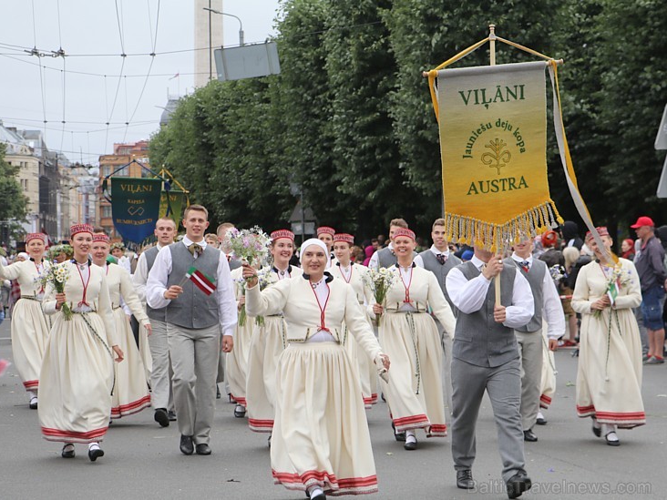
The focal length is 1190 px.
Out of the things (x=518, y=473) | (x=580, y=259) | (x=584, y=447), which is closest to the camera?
(x=518, y=473)

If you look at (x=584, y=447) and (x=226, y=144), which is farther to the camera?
(x=226, y=144)

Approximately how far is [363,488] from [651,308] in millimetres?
11189

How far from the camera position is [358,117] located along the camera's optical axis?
114ft

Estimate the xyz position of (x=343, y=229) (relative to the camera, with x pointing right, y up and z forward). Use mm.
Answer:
(382, 763, 43343)

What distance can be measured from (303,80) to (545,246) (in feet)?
67.5

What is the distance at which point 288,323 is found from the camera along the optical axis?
8.73 meters

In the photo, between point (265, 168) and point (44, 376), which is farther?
point (265, 168)

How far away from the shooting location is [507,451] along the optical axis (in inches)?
315

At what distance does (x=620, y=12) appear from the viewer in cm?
2765

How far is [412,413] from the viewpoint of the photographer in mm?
10867

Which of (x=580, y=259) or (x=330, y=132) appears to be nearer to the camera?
(x=580, y=259)

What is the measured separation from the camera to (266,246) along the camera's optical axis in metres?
10.8

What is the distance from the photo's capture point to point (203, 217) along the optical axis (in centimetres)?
1068

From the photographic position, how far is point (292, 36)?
135 feet

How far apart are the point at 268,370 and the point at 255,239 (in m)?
1.84

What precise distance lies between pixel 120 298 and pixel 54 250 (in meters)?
2.21

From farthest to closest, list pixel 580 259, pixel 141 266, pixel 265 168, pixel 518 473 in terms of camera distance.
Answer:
pixel 265 168 > pixel 580 259 > pixel 141 266 > pixel 518 473

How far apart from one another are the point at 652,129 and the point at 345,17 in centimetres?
1133

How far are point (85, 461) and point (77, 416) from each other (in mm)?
391

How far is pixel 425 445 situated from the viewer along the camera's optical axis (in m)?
11.0

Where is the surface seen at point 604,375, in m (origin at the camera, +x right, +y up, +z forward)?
(2.52, -1.17, 11.06)

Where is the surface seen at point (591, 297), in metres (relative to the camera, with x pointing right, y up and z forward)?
(2.50, -0.46, 11.52)
